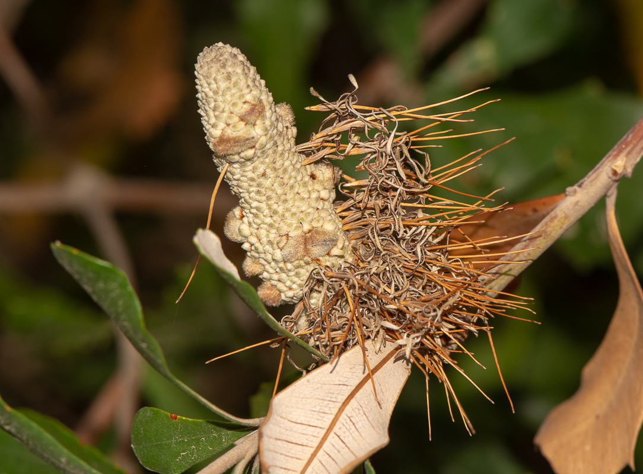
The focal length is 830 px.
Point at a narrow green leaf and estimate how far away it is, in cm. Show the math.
Location: (127, 313)
Edges: (59, 242), (244, 425)
Size in the image = sqrt((244 - 59)^2 + (425 - 242)^2) = 260 px
True size: about 5.5 cm
Depth = focal length * true size / size in the image = 830 * 5.5 / 260 = 17.6 cm
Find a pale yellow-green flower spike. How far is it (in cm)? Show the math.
Location: (267, 178)
Edges: (215, 45), (299, 299)
Size in the image = sqrt((299 - 215)^2 + (299 - 45)^2) = 268 px
True size: about 6.6 cm
Depth = focal length * true size / size in the image = 830 * 6.6 / 268 = 20.4 cm
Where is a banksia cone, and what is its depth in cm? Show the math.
Location: (353, 236)
Edges: (197, 67), (477, 331)
Size in the image = sqrt((477 - 197)^2 + (331 - 67)^2) = 385 px
True size: about 9.8 cm
Depth = focal length * true size / size in the image = 830 * 9.8 / 385 = 21.1 cm
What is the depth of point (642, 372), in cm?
22.6
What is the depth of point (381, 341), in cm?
20.7
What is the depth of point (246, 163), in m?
0.197
